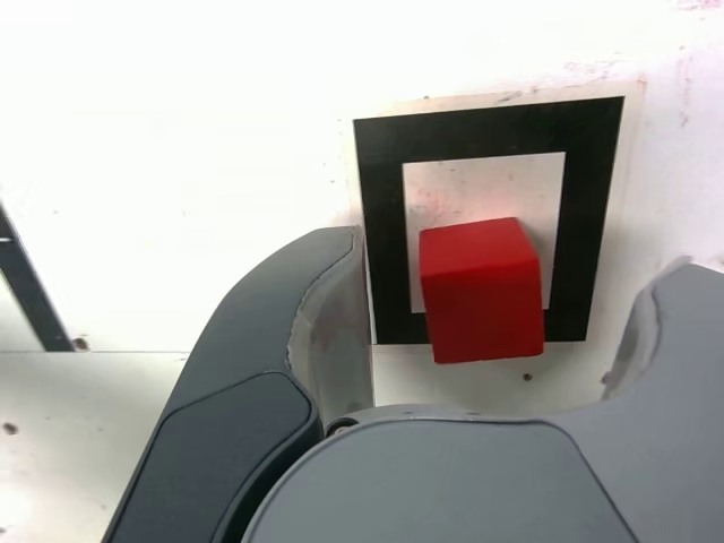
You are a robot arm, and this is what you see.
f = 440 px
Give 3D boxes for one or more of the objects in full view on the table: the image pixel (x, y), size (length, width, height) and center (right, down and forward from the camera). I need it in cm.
red cube: [481, 281]; [4.0, 3.9, 4.2]; [4.5, 0.5, 17.3] cm

